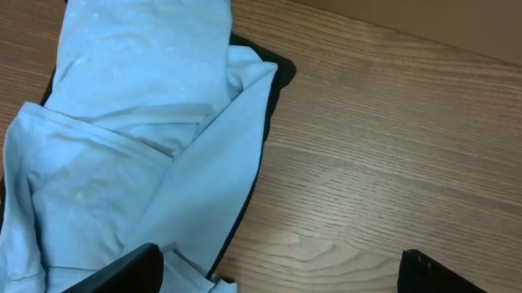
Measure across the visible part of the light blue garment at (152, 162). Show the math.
Actual size ≈ 23.4 cm
Edges: (5, 141), (253, 177)
Size in pixels = √((253 − 5)² + (177 − 141)²) = 251 px
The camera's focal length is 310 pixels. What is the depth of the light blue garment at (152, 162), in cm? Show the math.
Depth = focal length × actual size ÷ size in pixels = 310 × 23.4 ÷ 251 = 28.9 cm
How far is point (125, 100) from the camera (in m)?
0.304
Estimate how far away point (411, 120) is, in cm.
34.6
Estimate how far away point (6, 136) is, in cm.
28.1
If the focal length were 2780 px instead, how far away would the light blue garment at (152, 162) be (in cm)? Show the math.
Depth = focal length × actual size ÷ size in pixels = 2780 × 23.4 ÷ 251 = 259.2 cm
